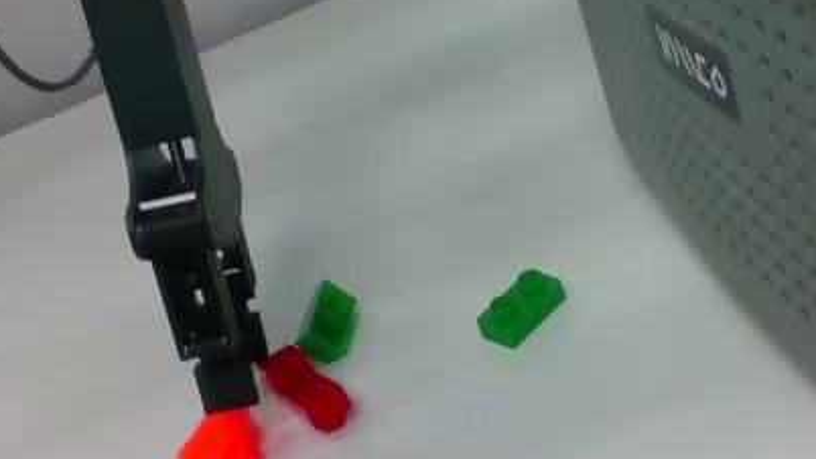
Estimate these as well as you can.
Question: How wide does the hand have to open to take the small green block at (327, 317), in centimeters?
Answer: 2.1 cm.

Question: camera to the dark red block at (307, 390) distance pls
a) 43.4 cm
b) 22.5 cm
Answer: a) 43.4 cm

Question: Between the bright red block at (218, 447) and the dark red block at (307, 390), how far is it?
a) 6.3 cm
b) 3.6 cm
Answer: b) 3.6 cm

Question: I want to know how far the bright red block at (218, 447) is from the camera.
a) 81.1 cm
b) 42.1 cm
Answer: b) 42.1 cm

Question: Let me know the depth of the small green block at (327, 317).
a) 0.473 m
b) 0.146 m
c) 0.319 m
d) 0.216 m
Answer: a) 0.473 m

